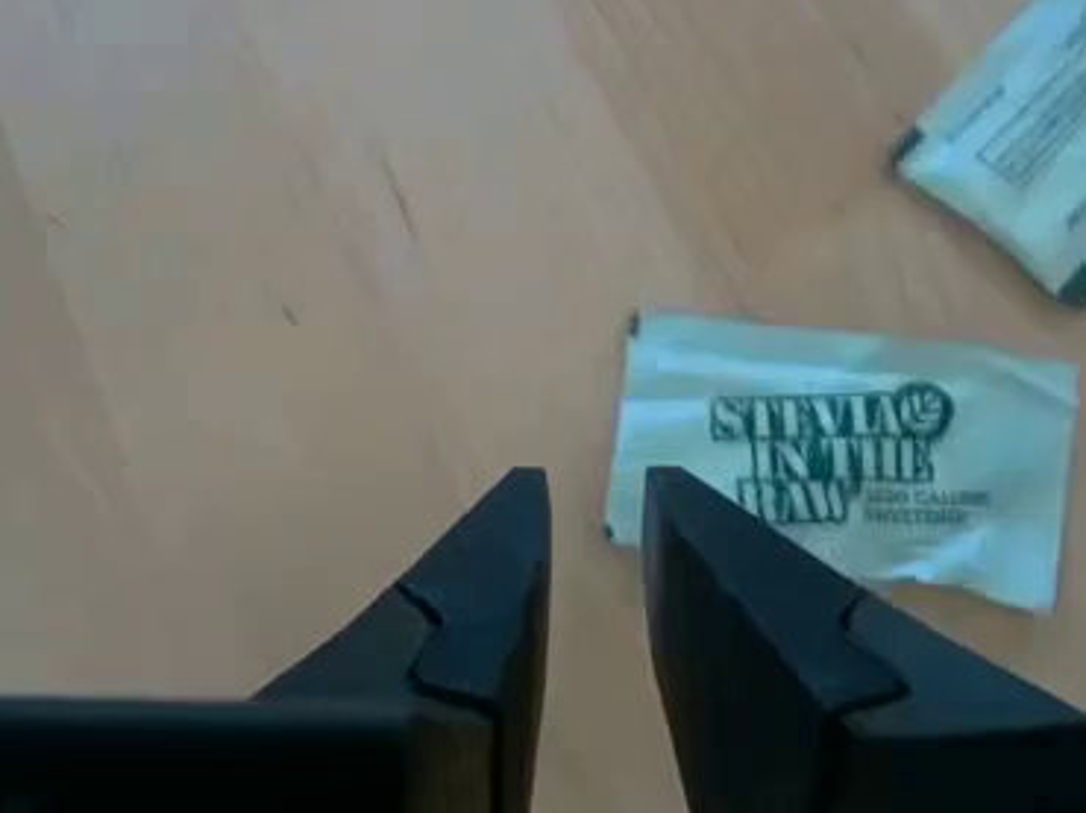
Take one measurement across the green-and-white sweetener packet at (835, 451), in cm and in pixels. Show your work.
Physical span ≈ 6.1 cm
Opposite edges: (617, 416), (1069, 489)
Apparent span = √((1069 - 617)² + (489 - 416)²) = 458 px
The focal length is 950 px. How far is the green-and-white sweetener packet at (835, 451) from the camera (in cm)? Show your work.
Distance = focal length × physical span / apparent span = 950 × 6.1 / 458 = 12.7 cm
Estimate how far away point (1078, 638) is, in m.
0.124
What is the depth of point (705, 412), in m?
0.136
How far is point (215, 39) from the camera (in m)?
0.159
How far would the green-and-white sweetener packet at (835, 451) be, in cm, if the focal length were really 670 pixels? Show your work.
Distance = focal length × physical span / apparent span = 670 × 6.1 / 458 = 8.9 cm
